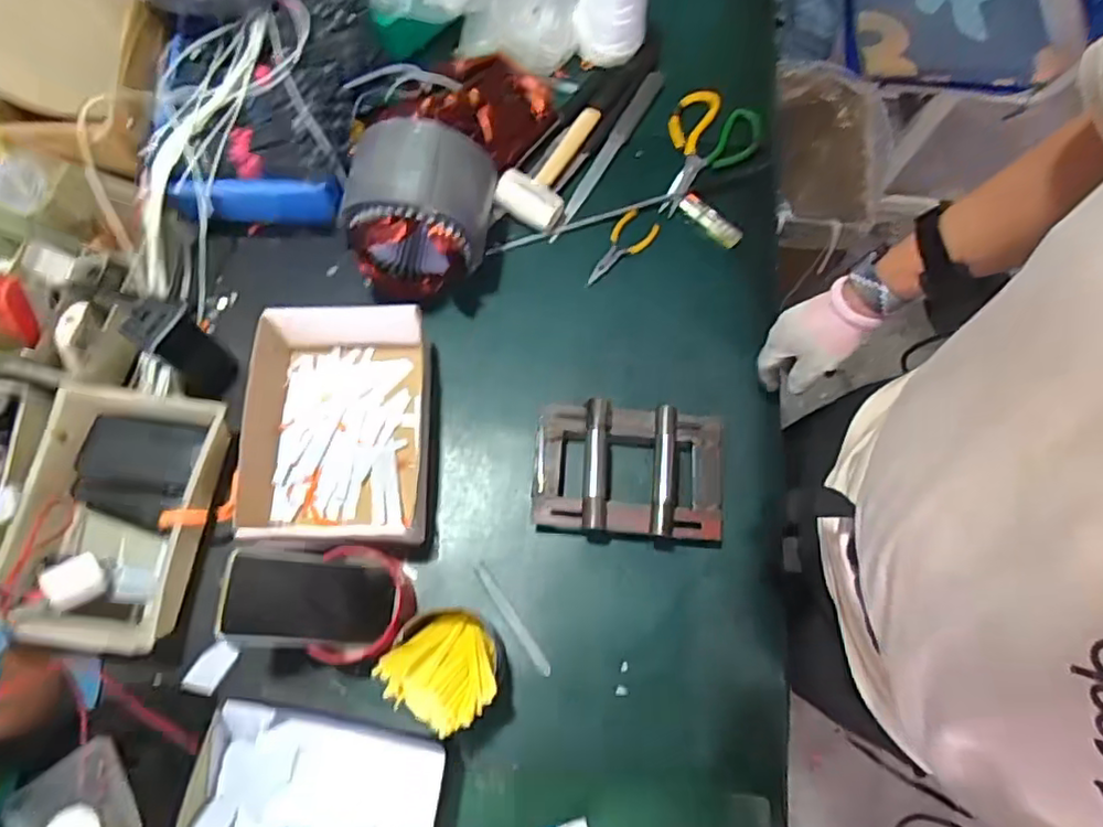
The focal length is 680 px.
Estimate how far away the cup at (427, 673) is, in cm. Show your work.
Opposite edges: (477, 615), (397, 707)
Real size ≈ 11.3 cm
Size in pixels = √((477 − 397)² + (707 − 615)²) = 122 px
Distance = focal length × real size / size in pixels = 680 × 11.3 / 122 = 63.0 cm
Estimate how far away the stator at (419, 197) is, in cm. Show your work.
Opposite edges: (417, 117), (417, 302)
Real size ≈ 20.4 cm
Size in pixels = 302 − 117 = 185 px
Distance = focal length × real size / size in pixels = 680 × 20.4 / 185 = 75.0 cm
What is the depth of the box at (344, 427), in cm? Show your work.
Opposite edges: (324, 306), (324, 548)
Real size ≈ 25.5 cm
Size in pixels = 548 − 306 = 242 px
Distance = focal length × real size / size in pixels = 680 × 25.5 / 242 = 71.7 cm
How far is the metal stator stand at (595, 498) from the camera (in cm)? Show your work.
Opposite edges: (534, 471), (723, 470)
Real size ≈ 20.0 cm
Size in pixels = √((723 − 534)² + (471 − 470)²) = 189 px
Distance = focal length × real size / size in pixels = 680 × 20.0 / 189 = 72.0 cm
